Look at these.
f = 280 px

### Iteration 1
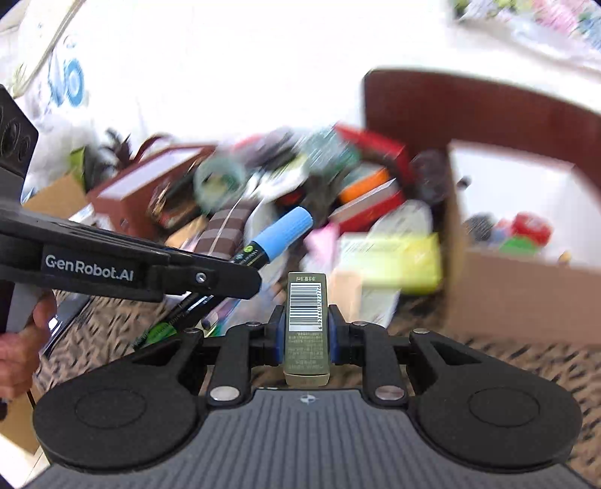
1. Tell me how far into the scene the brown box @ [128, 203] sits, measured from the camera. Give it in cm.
Its depth is about 43.5 cm.
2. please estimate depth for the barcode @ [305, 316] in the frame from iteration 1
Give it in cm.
Looks like 12.1 cm.
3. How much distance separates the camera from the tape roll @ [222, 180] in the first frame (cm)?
The tape roll @ [222, 180] in the first frame sits about 50.1 cm away.

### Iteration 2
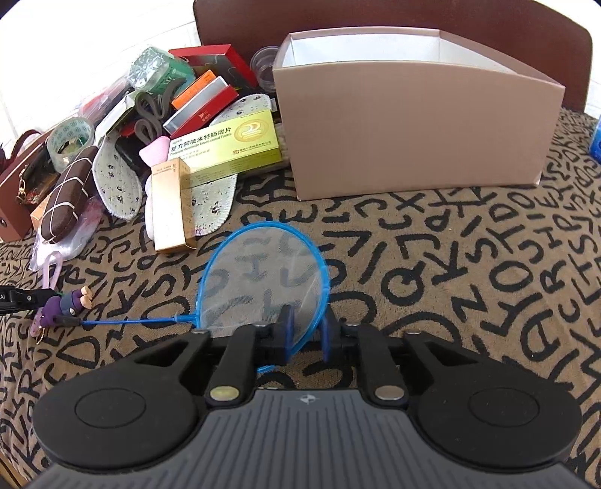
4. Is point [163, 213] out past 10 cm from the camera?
yes
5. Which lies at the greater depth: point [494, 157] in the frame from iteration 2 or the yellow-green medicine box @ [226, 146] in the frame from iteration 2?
The yellow-green medicine box @ [226, 146] in the frame from iteration 2 sits farther back.
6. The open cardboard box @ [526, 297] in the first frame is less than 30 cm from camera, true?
yes
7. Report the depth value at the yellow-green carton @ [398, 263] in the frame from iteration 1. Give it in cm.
31.2 cm from the camera.
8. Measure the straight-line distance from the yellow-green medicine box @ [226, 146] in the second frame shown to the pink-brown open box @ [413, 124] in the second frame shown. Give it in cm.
Just about 17.7 cm.
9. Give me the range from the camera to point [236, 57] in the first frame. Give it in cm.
I'd estimate 50.6 cm.
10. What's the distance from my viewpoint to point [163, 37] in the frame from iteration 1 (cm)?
Roughly 51.6 cm.
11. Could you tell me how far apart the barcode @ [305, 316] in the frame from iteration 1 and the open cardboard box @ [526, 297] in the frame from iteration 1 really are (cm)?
Approximately 22.6 cm.
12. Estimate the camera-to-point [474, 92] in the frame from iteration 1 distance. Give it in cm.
Estimated at 36.8 cm.
